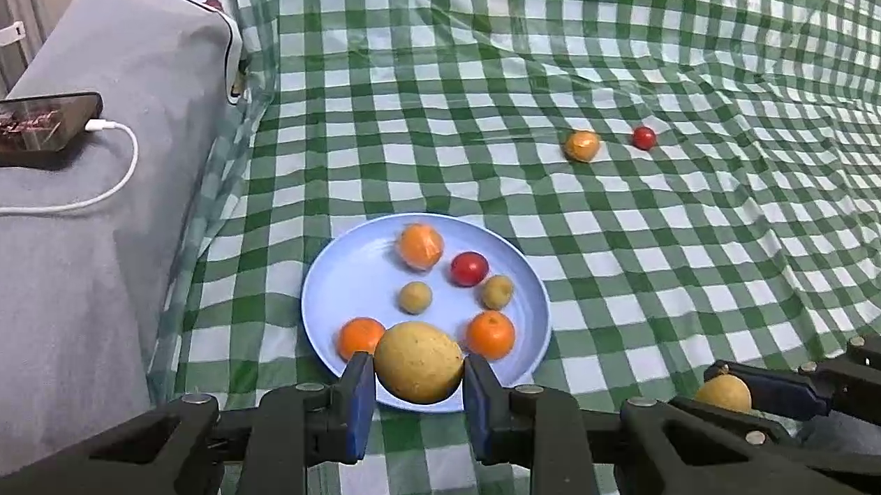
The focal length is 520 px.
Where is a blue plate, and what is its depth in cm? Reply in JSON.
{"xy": [352, 282], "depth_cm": 42.7}
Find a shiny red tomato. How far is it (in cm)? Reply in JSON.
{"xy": [469, 267], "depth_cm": 43.4}
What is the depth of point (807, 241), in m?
0.519
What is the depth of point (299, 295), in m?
0.406
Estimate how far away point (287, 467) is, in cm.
7.1
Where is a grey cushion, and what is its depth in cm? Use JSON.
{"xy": [86, 220], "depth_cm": 28.0}
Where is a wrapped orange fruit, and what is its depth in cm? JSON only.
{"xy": [581, 144], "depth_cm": 57.3}
